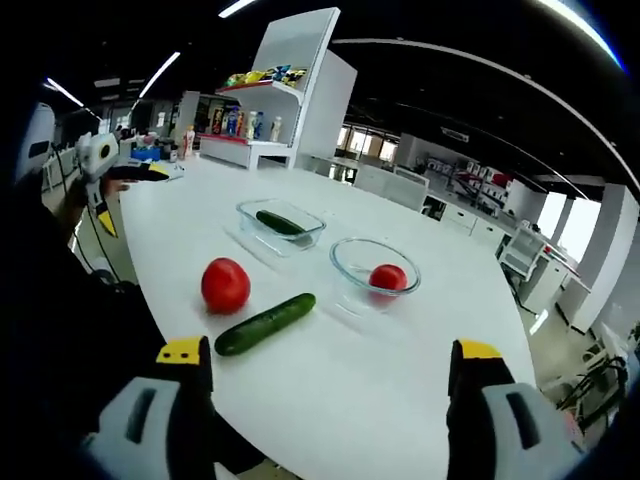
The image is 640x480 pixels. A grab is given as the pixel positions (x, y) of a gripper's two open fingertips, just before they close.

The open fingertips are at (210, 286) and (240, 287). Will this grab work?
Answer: No

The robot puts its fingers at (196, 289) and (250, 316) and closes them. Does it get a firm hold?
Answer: No

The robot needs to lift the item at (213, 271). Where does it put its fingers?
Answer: [[194, 288], [257, 285]]

